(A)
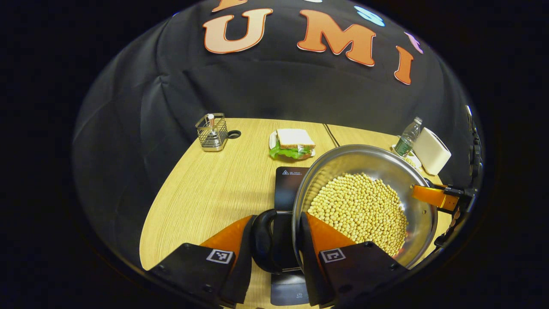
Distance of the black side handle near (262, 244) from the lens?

9.2 centimetres

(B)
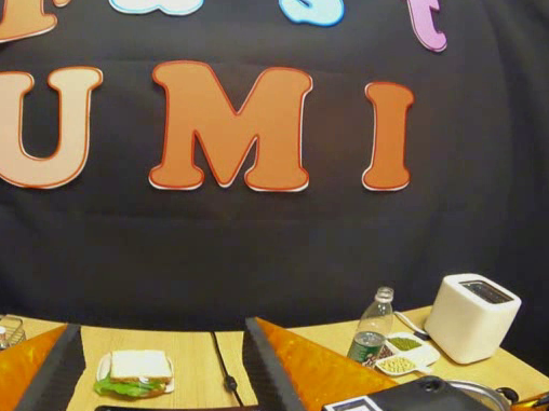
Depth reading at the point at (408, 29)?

75.1 centimetres

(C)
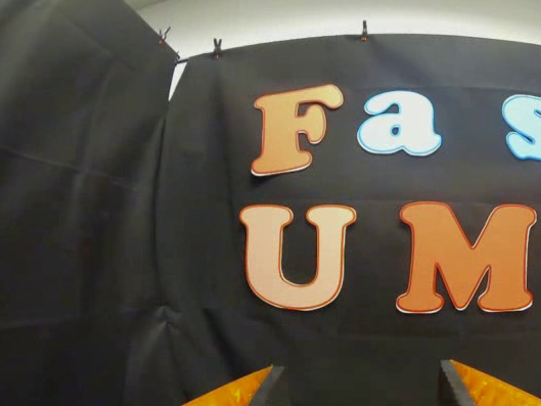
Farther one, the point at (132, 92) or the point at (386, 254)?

the point at (132, 92)

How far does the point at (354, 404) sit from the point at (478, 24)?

189.8 centimetres

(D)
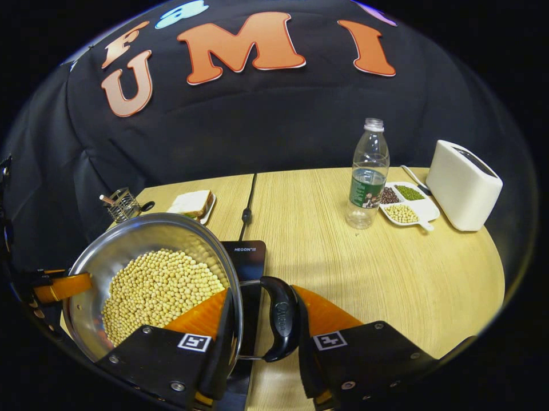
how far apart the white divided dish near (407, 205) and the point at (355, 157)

19.5 centimetres

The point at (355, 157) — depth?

26.1 centimetres

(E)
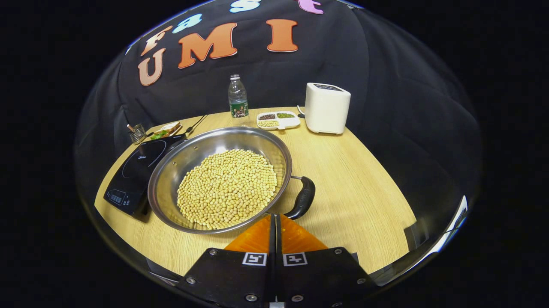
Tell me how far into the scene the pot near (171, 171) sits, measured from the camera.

23.2 centimetres

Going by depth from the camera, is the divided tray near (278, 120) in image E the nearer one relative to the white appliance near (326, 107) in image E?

no

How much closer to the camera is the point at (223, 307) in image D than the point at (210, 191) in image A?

18.6 centimetres

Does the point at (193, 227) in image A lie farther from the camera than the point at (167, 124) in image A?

no

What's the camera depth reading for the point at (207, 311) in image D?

9.6 centimetres

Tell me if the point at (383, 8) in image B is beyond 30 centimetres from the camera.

yes

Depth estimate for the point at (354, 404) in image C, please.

67.1 centimetres

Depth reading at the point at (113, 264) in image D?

18.0 centimetres

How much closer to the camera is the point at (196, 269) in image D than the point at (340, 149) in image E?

14.6 centimetres

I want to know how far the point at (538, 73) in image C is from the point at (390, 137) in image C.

52.4 centimetres

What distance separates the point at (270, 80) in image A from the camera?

47.6 centimetres

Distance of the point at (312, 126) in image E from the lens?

39.2 centimetres

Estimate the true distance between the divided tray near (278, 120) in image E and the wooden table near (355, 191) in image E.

35.1 centimetres

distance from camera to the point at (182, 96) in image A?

48.4 centimetres

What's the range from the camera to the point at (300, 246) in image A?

8.9 centimetres

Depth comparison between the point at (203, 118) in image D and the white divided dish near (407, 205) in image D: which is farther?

the point at (203, 118) in image D

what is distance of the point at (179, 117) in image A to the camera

52.2 centimetres

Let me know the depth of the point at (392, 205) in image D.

33.3 centimetres

